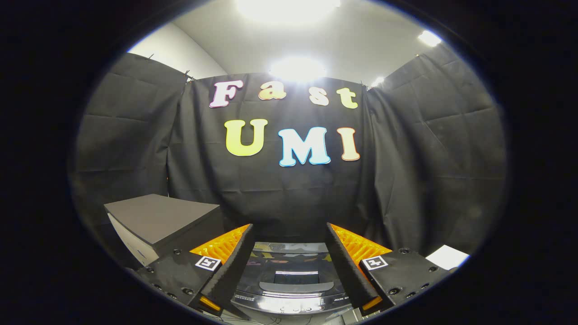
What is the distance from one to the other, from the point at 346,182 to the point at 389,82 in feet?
3.699

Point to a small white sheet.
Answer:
(447, 257)

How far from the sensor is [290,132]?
1.065 metres

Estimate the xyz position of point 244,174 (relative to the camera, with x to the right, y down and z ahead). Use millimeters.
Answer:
(-355, 41, 1024)

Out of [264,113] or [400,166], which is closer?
[400,166]

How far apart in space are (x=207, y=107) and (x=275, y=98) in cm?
60.3

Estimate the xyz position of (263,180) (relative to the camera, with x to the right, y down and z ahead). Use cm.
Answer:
(-20.8, 9.5, 102.7)

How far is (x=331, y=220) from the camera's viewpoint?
3.388ft

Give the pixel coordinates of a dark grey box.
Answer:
(158, 221)

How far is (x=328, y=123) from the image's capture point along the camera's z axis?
1.103m

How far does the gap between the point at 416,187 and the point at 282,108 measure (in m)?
1.184

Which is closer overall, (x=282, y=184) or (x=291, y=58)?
(x=282, y=184)

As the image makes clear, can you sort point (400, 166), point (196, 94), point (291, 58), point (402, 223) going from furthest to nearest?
point (291, 58) → point (196, 94) → point (400, 166) → point (402, 223)

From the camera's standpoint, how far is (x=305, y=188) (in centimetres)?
102.9

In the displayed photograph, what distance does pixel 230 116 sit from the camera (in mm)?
1054

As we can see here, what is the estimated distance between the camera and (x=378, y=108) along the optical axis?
108.6 centimetres

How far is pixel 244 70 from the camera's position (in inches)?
90.61

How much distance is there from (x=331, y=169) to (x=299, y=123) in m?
0.466

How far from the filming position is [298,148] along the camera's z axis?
1.054 meters
